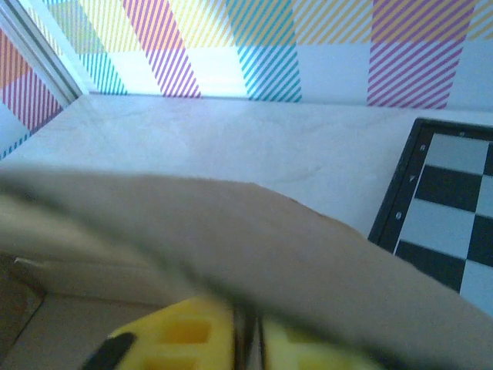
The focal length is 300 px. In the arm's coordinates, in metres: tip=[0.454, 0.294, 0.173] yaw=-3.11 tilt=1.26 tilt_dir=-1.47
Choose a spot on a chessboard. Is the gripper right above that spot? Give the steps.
Chessboard: pixel (434, 223)
Spot straight below the gripper: below the image
Gap right in the image ≈ 0.115 m
Gap up in the image ≈ 0.092 m
Image right, in the arm's axes = (cos(yaw), sin(yaw)) = (cos(-3.11), sin(-3.11)) = (-1.000, -0.032)
Image up, in the arm's axes = (-sin(yaw), cos(yaw)) = (0.032, -1.000)
Move = gap right × image right + gap up × image up = 0.115 × (-1.000, -0.032) + 0.092 × (0.032, -1.000) = (-0.112, -0.096) m
New position = tip + move = (0.454, 0.294) + (-0.112, -0.096) = (0.342, 0.198) m
Distance to move = √((-0.112)² + (-0.096)²) = 0.148 m
Lined up (within 0.02 m)? 0.148 ≥ 0.02, so no
